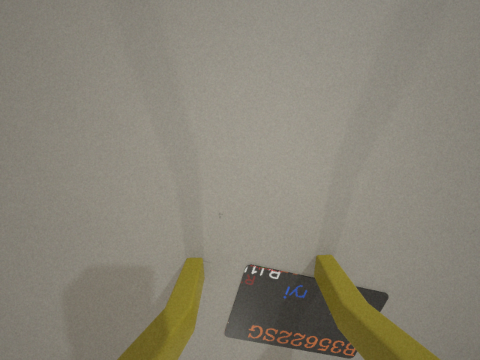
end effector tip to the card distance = 37 millimeters
